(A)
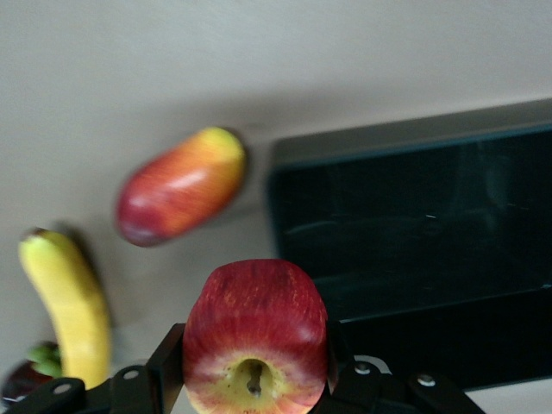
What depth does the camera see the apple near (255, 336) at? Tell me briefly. 12.7 cm from the camera.
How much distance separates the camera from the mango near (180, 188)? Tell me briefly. Somewhere near 24.5 cm.
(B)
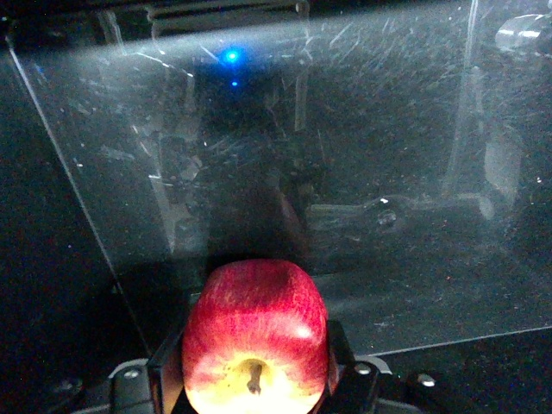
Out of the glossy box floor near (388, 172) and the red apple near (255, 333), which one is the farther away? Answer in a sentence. The glossy box floor is the more distant one.
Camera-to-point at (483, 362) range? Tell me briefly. About 21.8 cm from the camera.
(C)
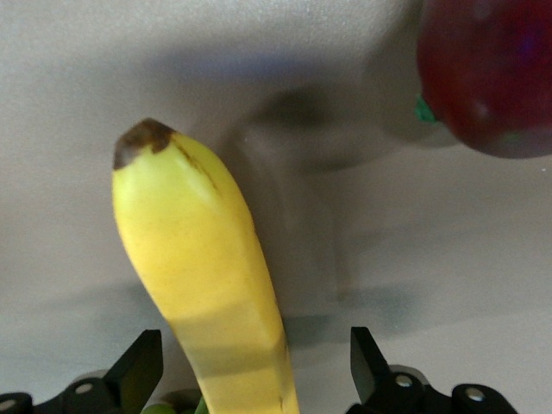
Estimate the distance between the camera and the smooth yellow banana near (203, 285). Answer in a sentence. The camera is 9.6 cm from the smooth yellow banana near (203, 285).
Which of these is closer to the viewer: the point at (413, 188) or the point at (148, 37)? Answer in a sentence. That would be the point at (148, 37).
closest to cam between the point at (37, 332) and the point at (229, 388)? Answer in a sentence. The point at (229, 388) is in front.
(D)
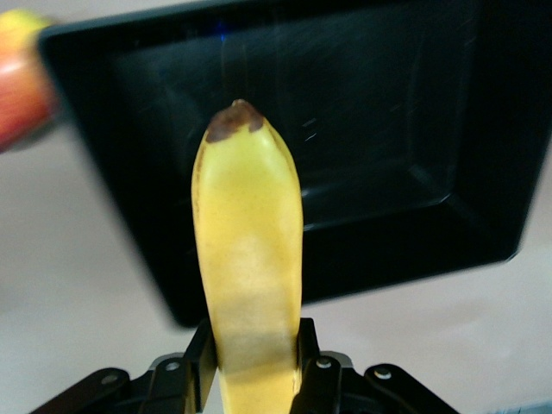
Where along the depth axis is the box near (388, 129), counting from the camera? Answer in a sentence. Its depth is about 32.7 cm.
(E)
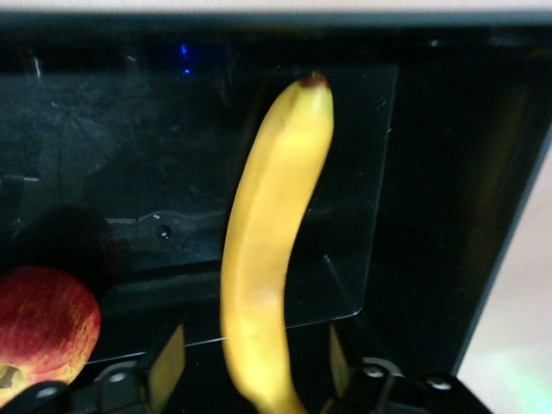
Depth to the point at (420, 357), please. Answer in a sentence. It's roughly 21.6 cm from the lens.
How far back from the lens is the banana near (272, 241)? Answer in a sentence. The camera is 18.5 cm from the banana near (272, 241).
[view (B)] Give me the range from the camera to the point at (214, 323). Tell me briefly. Roughly 12.8 cm from the viewpoint.
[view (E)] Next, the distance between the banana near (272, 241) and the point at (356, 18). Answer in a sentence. They're about 12.0 cm apart.
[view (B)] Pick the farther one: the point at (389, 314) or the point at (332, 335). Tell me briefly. Farther: the point at (389, 314)
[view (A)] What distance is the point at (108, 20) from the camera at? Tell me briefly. Maybe 24.3 cm.
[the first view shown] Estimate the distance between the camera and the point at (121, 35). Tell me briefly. Maybe 24.8 cm.
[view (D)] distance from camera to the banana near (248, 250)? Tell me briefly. Roughly 12.3 cm.
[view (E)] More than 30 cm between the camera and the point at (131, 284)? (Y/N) N
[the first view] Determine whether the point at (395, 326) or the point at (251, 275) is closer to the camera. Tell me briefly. The point at (251, 275), I think.
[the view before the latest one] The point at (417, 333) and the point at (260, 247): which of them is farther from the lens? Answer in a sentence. The point at (417, 333) lies farther out.
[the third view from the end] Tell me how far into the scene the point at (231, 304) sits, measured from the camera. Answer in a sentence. The camera is 10.3 cm from the point at (231, 304).
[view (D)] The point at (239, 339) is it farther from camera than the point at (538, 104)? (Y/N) N
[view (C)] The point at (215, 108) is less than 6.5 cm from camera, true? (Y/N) N
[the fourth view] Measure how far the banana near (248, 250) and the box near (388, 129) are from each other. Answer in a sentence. My estimate is 25.4 cm.
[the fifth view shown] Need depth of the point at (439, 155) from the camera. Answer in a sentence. The camera is 18.0 cm from the point at (439, 155).
